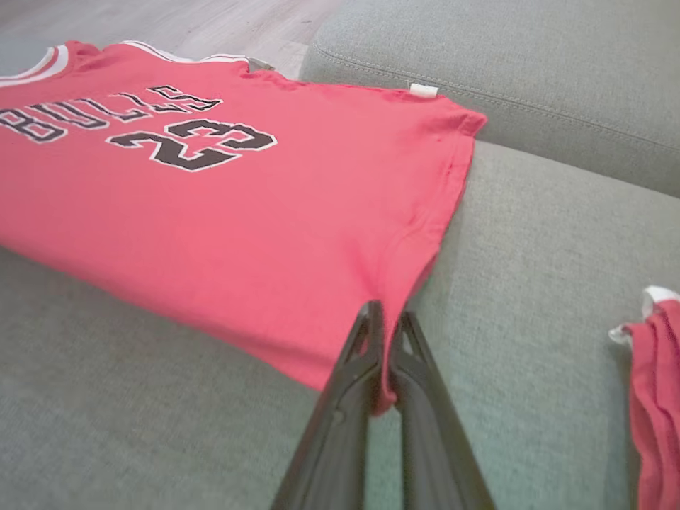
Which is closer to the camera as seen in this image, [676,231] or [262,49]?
[676,231]

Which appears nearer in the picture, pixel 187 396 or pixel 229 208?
pixel 187 396

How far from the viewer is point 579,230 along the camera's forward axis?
0.225 metres

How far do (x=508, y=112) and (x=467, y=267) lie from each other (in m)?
0.279

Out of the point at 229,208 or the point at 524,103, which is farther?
the point at 524,103

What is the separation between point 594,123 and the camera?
1.193 feet

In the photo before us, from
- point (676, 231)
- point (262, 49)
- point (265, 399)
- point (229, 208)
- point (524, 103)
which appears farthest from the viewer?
point (262, 49)

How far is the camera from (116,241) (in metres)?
0.181

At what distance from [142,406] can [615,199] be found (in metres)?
0.342

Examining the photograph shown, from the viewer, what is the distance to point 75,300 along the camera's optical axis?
20.3 centimetres

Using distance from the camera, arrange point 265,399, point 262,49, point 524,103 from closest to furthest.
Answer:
point 265,399 < point 524,103 < point 262,49

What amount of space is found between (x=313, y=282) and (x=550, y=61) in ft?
1.385

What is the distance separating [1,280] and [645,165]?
565 millimetres

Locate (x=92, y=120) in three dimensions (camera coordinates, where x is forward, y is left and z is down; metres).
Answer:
(0.271, 0.175, -0.095)

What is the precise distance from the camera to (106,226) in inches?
7.45

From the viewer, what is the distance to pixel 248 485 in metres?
0.146

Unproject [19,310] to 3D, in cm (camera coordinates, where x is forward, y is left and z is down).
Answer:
(20.3, 17.5, 3.1)

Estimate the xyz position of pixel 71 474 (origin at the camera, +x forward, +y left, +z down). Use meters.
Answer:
(0.155, 0.118, 0.097)

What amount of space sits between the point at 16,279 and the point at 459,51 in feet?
1.515

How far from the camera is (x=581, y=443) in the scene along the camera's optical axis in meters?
0.144

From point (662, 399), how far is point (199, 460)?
20.3 cm

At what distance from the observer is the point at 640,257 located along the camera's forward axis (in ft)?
0.691

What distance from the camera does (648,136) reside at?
349mm
